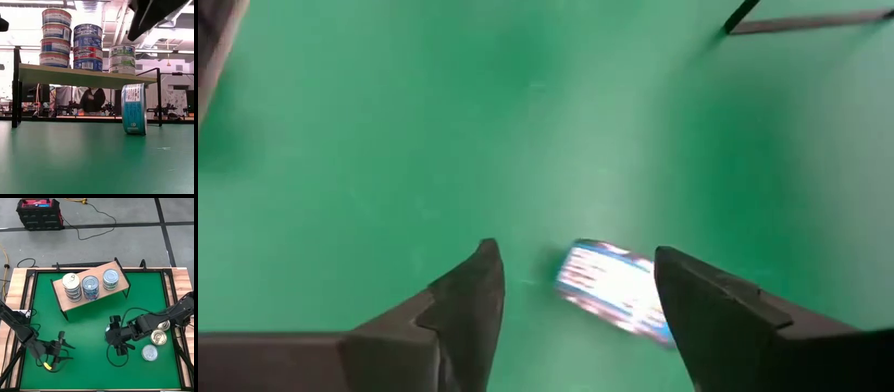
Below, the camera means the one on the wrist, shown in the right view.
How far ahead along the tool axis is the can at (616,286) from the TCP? About 8 cm
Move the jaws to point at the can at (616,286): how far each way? 3 cm to the right; 6 cm down
